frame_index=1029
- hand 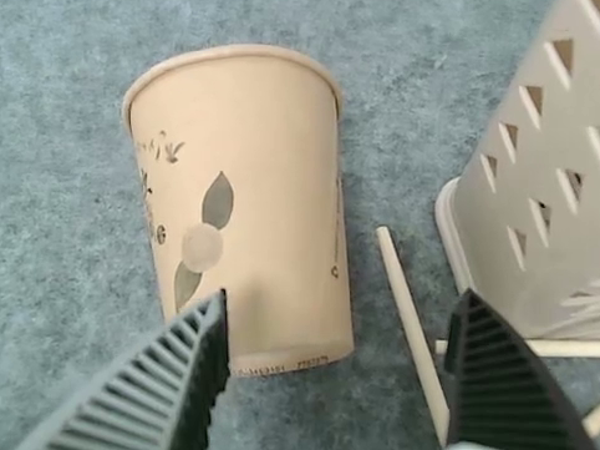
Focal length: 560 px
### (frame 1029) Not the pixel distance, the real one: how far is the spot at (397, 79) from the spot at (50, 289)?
16.2 centimetres

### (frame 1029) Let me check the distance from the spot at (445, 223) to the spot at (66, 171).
14.6 centimetres

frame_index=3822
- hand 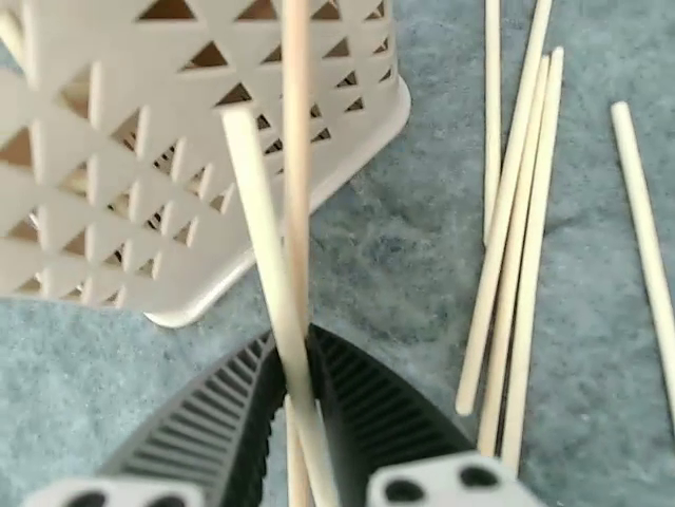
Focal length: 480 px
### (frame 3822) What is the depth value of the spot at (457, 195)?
18.3 centimetres

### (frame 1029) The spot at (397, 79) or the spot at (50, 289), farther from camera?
The spot at (397, 79)

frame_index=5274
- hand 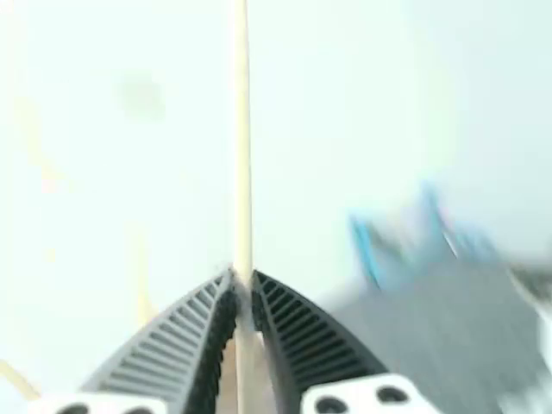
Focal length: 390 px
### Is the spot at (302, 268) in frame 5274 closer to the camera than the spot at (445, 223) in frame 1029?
No

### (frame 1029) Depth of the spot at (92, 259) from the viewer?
20.5 centimetres

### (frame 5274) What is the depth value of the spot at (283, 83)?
58.7 centimetres

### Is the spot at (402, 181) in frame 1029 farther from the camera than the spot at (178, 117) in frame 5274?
No

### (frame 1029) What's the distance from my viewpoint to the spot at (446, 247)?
20.7 centimetres

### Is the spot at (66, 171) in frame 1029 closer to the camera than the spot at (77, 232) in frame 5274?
Yes

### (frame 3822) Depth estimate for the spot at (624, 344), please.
17.0 centimetres

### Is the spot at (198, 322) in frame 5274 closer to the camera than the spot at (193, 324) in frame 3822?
Yes

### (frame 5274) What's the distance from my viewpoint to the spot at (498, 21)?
61.6 centimetres

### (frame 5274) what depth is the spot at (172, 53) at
50.1 centimetres

